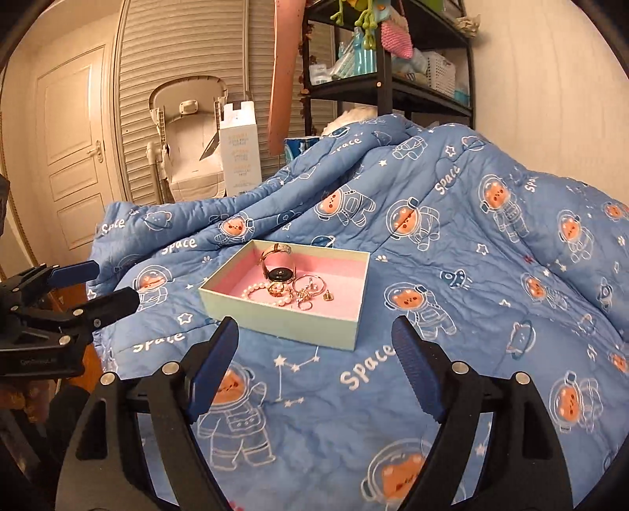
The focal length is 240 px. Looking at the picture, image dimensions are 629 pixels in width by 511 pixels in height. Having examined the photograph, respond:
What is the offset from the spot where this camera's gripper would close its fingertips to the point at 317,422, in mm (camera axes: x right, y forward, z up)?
(2, 48, -114)

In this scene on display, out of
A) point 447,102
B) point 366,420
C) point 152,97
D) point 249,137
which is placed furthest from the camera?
point 152,97

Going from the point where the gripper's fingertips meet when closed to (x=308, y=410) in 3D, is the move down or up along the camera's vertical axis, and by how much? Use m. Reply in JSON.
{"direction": "down", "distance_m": 0.108}

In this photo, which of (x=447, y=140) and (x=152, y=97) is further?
(x=152, y=97)

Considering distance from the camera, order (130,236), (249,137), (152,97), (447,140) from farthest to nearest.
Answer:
(152,97) → (249,137) → (447,140) → (130,236)

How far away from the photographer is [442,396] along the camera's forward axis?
60 mm

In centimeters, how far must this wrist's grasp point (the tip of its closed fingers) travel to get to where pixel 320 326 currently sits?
12.1

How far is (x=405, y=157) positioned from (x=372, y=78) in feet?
1.470

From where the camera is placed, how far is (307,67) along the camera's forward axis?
844mm

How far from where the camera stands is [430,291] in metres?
0.334

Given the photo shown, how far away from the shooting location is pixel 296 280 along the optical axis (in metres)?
0.373

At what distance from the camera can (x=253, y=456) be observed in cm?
14.2

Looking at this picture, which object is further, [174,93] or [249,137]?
[174,93]

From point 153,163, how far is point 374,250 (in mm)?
1279

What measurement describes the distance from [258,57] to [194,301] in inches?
65.83

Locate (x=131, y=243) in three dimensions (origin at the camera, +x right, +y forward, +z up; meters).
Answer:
(-0.333, 0.352, 0.018)

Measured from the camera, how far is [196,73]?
1.052m

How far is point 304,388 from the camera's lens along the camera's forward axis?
0.211 meters

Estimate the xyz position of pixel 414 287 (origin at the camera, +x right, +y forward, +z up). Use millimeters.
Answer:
(153, 343, -51)

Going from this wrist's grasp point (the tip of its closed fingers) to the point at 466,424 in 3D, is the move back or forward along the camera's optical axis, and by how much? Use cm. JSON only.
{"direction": "back", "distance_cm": 8.5}

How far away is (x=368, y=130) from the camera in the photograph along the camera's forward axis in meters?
0.508

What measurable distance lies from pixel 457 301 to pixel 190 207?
49.6 centimetres

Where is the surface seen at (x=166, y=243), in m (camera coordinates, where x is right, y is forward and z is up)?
(-0.284, 0.403, 0.019)

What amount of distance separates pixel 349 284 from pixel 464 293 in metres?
0.184

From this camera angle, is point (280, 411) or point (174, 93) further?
point (174, 93)

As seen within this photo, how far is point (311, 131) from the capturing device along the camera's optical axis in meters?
1.013

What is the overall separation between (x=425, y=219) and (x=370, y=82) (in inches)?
21.49
